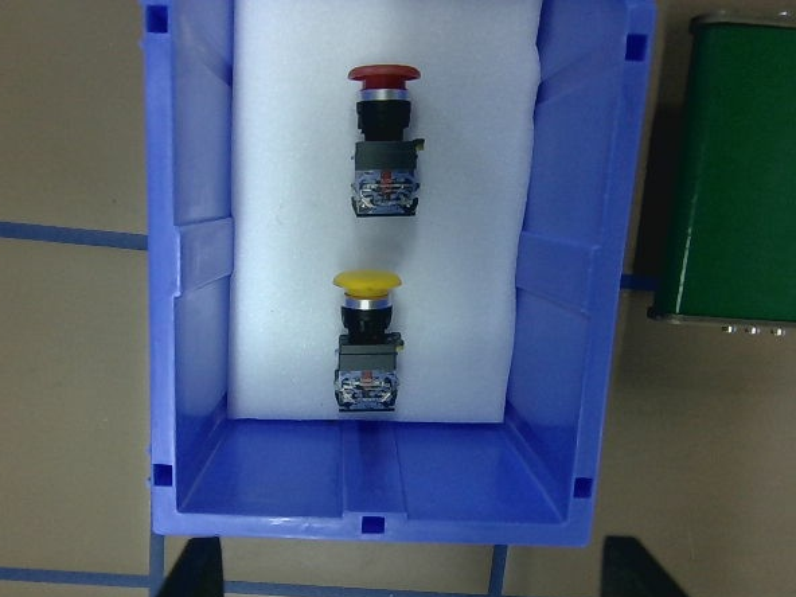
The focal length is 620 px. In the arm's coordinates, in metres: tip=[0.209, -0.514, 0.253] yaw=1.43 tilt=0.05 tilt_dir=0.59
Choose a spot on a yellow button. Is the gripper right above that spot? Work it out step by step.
Yellow button: at (369, 343)
Spot straight below the gripper: (383, 377)
Error right in the image ≈ -0.008 m
Error up in the image ≈ 0.019 m
Image right, in the arm's axes = (cos(yaw), sin(yaw)) = (cos(1.43), sin(1.43)) = (0.140, 0.990)
Image up, in the arm's axes = (-sin(yaw), cos(yaw)) = (-0.990, 0.140)
Move = error right × image right + error up × image up = -0.008 × (0.140, 0.990) + 0.019 × (-0.990, 0.140) = (-0.020, -0.005) m
Target = tip + move = (0.209, -0.514) + (-0.020, -0.005) = (0.189, -0.519) m
Distance to move = √((-0.020)² + (-0.005)²) = 0.021 m
Lined up (within 0.02 m)? 0.021 ≥ 0.02, so no
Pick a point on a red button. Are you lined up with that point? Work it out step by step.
Red button: at (382, 141)
Spot straight below the gripper: (383, 377)
Error right in the image ≈ 0.002 m
Error up in the image ≈ 0.129 m
Image right, in the arm's axes = (cos(yaw), sin(yaw)) = (cos(1.43), sin(1.43)) = (0.140, 0.990)
Image up, in the arm's axes = (-sin(yaw), cos(yaw)) = (-0.990, 0.140)
Move = error right × image right + error up × image up = 0.002 × (0.140, 0.990) + 0.129 × (-0.990, 0.140) = (-0.127, 0.020) m
Target = tip + move = (0.209, -0.514) + (-0.127, 0.020) = (0.082, -0.494) m
Distance to move = √((-0.127)² + 0.020²) = 0.129 m
Lined up (within 0.02 m)? 0.129 ≥ 0.02, so no
